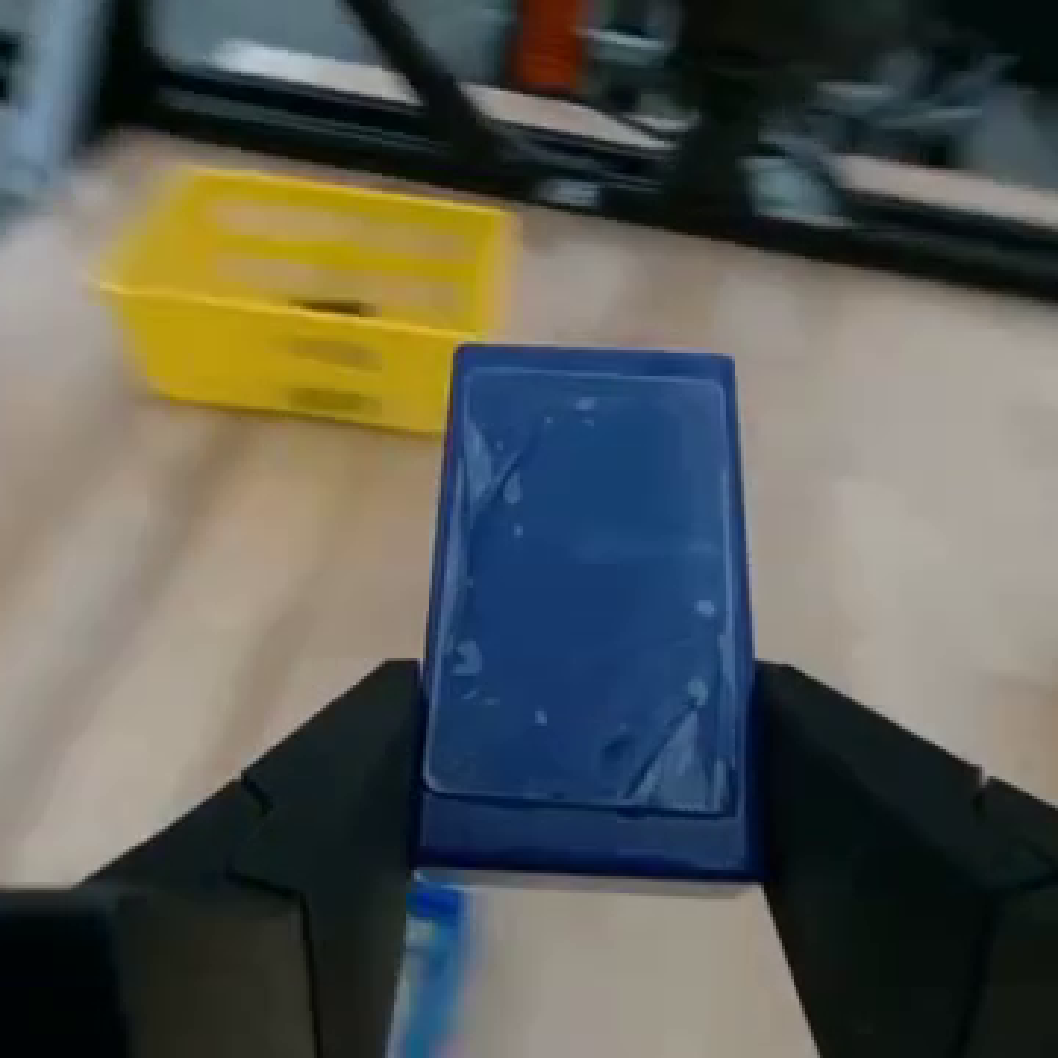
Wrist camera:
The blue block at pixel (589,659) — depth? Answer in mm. 95 mm
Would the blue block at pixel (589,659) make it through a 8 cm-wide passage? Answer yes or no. yes
